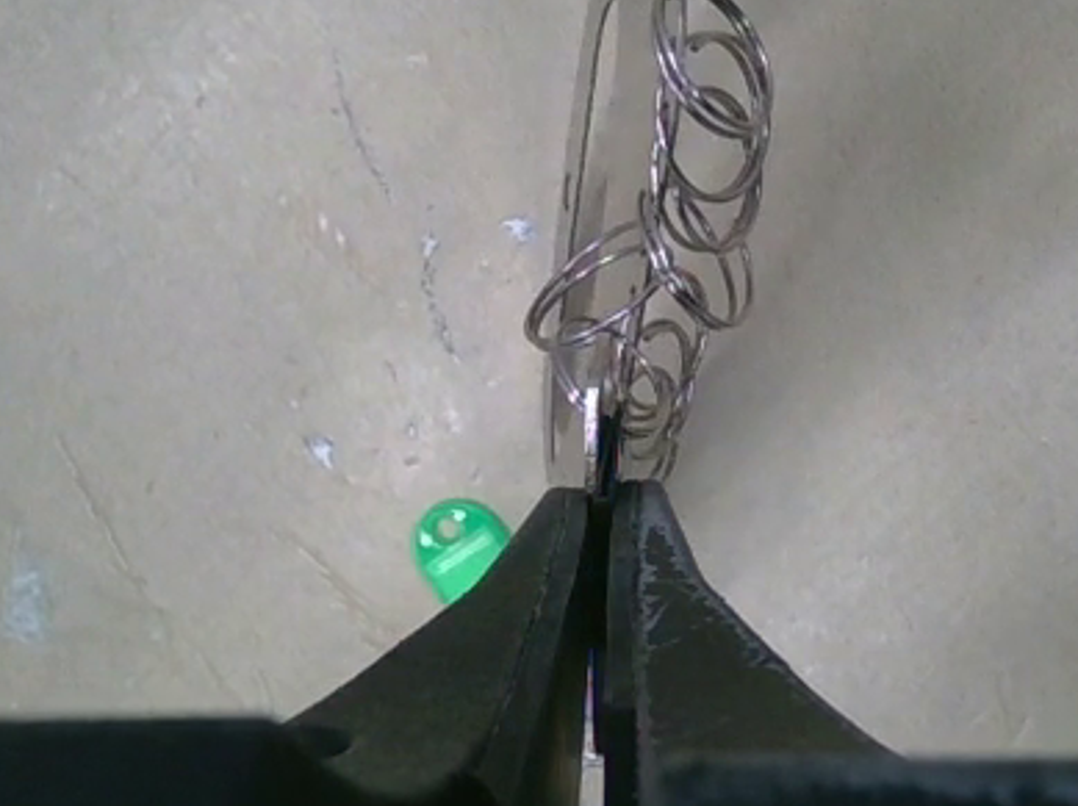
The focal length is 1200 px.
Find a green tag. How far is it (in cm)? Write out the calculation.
Pixel: (461, 535)
Opposite edges: (424, 574), (489, 509)
Size in pixels = √((489 - 424)² + (574 - 509)²) = 92 px
True size ≈ 2.2 cm
Depth = focal length · true size / size in pixels = 1200 · 2.2 / 92 = 28.7 cm
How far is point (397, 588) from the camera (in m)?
0.28
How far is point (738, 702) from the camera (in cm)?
8.2
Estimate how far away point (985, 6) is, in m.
0.26
